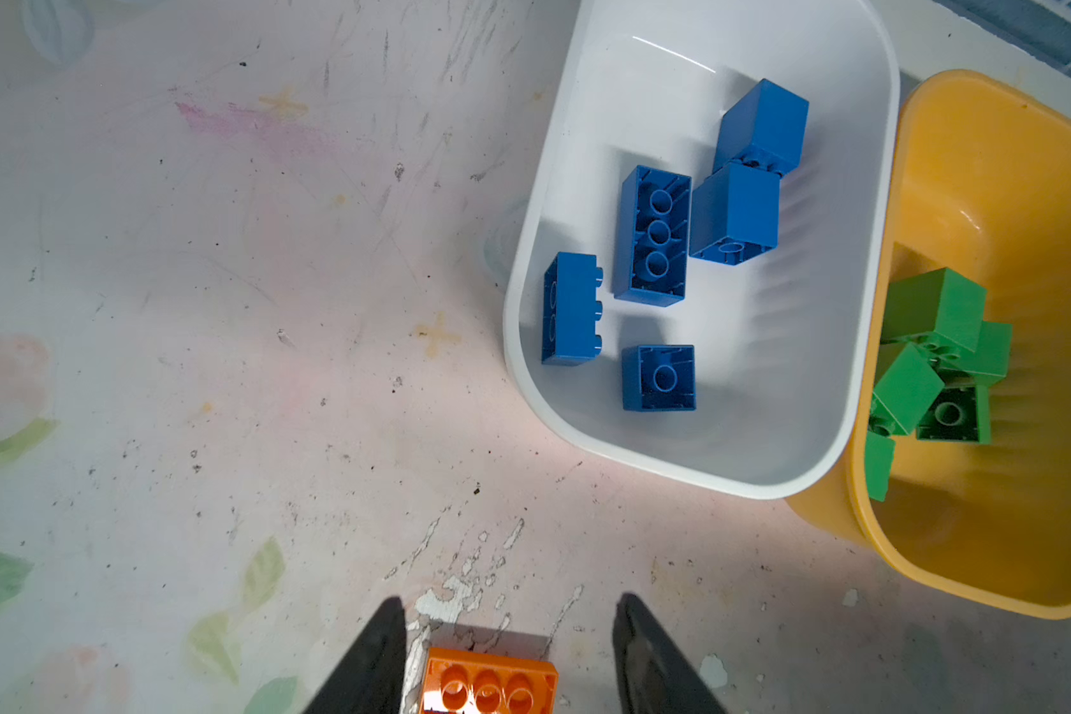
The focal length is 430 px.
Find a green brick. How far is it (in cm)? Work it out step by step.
Position in the image: (908, 386)
Opposite edges: (901, 435), (914, 344)
Apparent size = √((914 - 901)² + (435 - 344)²) = 92 px
Physical size ≈ 4.7 cm
Distance = focal length · physical size / apparent size = 430 · 4.7 / 92 = 22.0 cm
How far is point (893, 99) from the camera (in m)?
0.208
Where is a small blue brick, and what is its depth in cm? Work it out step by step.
Position in the image: (572, 308)
Opposite edges: (571, 365), (573, 253)
Apparent size = √((573 - 571)² + (365 - 253)²) = 112 px
Physical size ≈ 5.0 cm
Distance = focal length · physical size / apparent size = 430 · 5.0 / 112 = 19.2 cm
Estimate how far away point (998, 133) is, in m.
0.237
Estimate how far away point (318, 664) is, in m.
0.198
